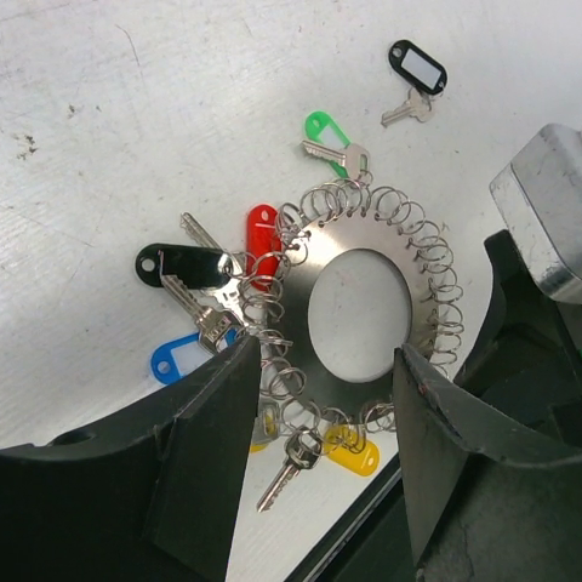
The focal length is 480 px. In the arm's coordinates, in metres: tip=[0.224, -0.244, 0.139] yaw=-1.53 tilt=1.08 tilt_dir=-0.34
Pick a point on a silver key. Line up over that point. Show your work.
Silver key: at (303, 455)
Where the gripper would land: (199, 341)
Offset right in the image: about 0.066 m
Offset up in the image: about -0.068 m
Image right, in the arm's axes = (cos(yaw), sin(yaw)) = (cos(-1.53), sin(-1.53)) = (0.041, -0.999)
Image up, in the arm's axes = (-sin(yaw), cos(yaw)) = (0.999, 0.041)
Move = offset right * image right + offset up * image up = 0.066 * (0.041, -0.999) + (-0.068) * (0.999, 0.041) = (-0.065, -0.069) m
New position = tip + move = (0.224, -0.244) + (-0.065, -0.069) = (0.159, -0.313) m
Distance to move = sqrt((-0.065)^2 + (-0.069)^2) = 0.095 m
Lined up to begin with (within 0.02 m)? 0.095 >= 0.02, so no
